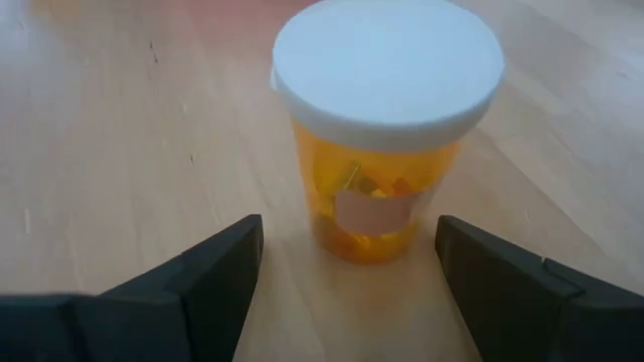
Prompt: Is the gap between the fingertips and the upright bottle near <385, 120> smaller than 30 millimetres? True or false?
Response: False

